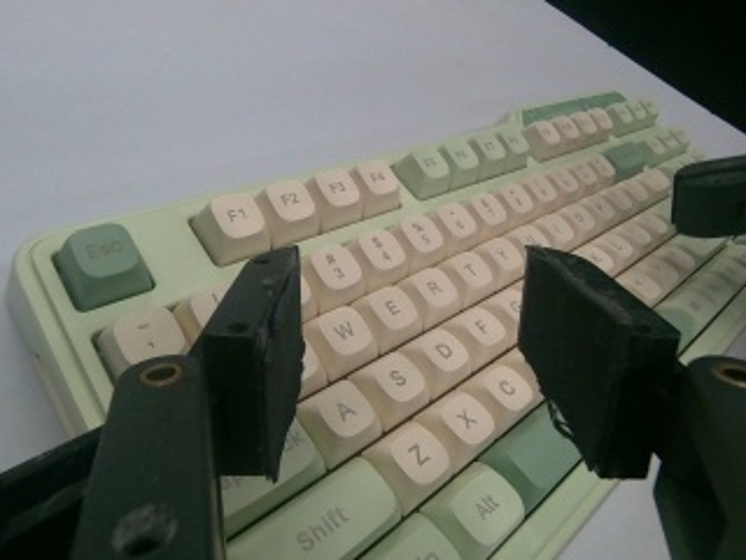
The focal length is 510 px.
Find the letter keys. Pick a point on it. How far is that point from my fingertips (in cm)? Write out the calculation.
Where the fingertips would meet: pixel (406, 289), depth ≈ 11.2 cm
Letter keys: pixel (416, 374), depth ≈ 14.0 cm
Ahead = object depth − fingertip depth = 14.0 − 11.2 = 2.8 cm
Right of the fingertips ≈ 0.5 cm
Down from the fingertips ≈ 2.4 cm
Straight-line distance = √(ahead² + right² + down²) = √(2.8² + 0.5² + 2.4²) = 3.7 cm
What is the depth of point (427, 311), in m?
0.158
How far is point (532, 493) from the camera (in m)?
0.130
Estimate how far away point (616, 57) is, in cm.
50.0
